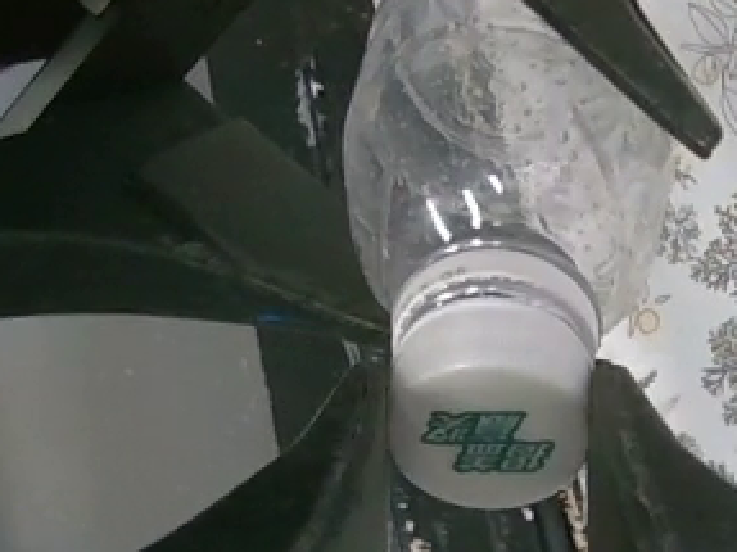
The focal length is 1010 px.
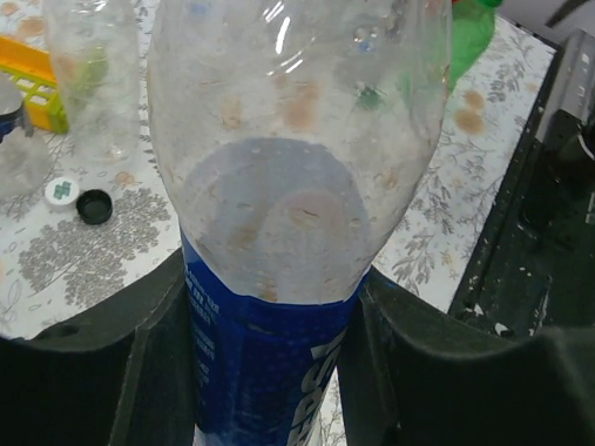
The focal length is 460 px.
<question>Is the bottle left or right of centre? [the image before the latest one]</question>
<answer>right</answer>
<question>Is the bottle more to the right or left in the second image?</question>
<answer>left</answer>
